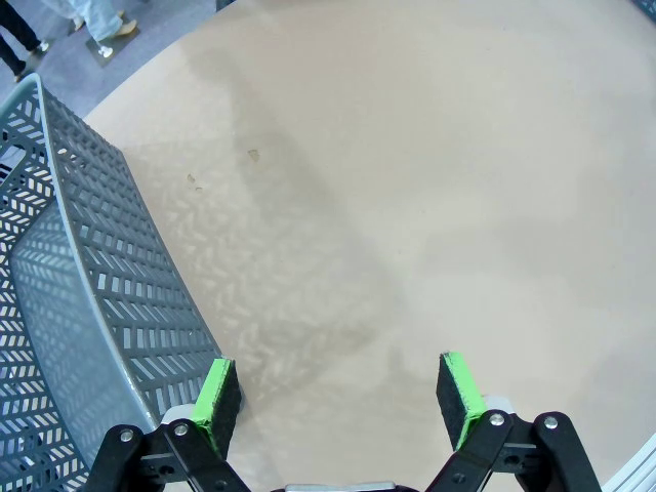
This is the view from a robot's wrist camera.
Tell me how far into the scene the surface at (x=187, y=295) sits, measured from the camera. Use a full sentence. The surface at (x=187, y=295) has a depth from the camera of 10.8 in.
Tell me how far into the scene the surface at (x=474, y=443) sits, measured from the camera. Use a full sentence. The surface at (x=474, y=443) has a depth from the camera of 3.2 in.
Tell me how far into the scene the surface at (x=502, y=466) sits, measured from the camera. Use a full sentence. The surface at (x=502, y=466) has a depth from the camera of 3.3 in.
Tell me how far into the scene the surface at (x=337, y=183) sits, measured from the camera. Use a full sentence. The surface at (x=337, y=183) has a depth from the camera of 11.0 in.
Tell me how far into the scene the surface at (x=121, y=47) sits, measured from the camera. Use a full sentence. The surface at (x=121, y=47) has a depth from the camera of 61.4 in.
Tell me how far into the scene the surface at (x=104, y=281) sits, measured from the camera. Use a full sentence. The surface at (x=104, y=281) has a depth from the camera of 6.8 in.
